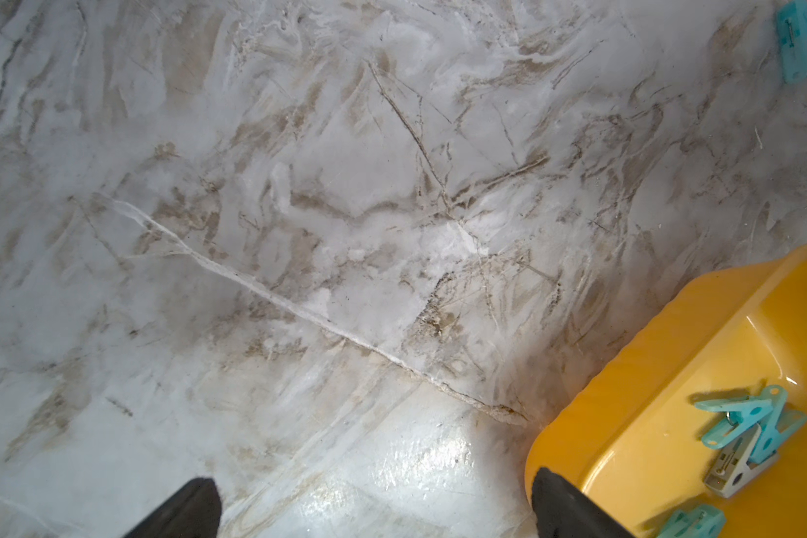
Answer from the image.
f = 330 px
Query: Robot, is the teal clothespin at (745, 409) under 20 centimeters from your finger tips?
Result: no
